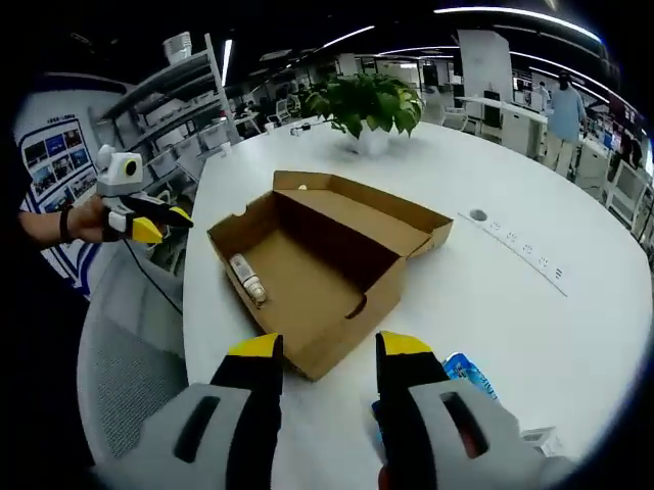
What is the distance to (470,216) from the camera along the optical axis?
14.16 inches

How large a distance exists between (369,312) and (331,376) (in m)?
0.09

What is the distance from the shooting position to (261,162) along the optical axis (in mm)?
868

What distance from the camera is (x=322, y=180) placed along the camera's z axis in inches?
18.55

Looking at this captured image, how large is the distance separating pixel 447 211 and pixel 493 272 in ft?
0.55

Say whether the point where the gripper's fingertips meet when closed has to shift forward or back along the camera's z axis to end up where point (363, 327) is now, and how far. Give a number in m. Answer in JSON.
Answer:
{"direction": "forward", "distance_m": 0.089}

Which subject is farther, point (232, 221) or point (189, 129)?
point (189, 129)

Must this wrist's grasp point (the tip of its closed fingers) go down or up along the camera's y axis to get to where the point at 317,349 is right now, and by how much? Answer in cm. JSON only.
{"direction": "down", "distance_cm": 4.1}

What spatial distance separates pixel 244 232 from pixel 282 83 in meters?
6.42

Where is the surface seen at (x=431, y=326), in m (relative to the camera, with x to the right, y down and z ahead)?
(0.130, 0.107, 0.233)

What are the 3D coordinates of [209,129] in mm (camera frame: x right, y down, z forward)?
(-1251, -1191, 1809)

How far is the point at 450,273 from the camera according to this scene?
0.929ft

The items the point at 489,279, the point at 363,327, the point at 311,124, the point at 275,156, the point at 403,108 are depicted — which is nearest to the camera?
the point at 363,327

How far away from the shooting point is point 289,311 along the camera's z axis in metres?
0.29

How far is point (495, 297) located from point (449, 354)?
0.371ft

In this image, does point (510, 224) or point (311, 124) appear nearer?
point (510, 224)

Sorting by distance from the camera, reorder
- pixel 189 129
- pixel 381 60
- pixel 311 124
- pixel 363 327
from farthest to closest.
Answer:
pixel 381 60 → pixel 189 129 → pixel 311 124 → pixel 363 327

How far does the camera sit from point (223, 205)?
0.62m

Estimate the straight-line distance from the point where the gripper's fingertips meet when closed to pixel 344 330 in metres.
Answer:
0.07

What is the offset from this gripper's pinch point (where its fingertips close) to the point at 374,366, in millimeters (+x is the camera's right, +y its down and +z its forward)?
(42, 89, 86)

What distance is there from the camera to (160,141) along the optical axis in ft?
9.10

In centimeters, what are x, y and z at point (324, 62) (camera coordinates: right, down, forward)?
(-10.6, -513.7, 461.8)

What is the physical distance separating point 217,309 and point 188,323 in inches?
2.66

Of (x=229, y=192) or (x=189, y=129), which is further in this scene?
(x=189, y=129)

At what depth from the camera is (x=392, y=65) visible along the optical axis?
13.364ft

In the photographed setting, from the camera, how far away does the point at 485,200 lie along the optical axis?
1.270ft

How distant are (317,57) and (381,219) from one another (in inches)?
261.08
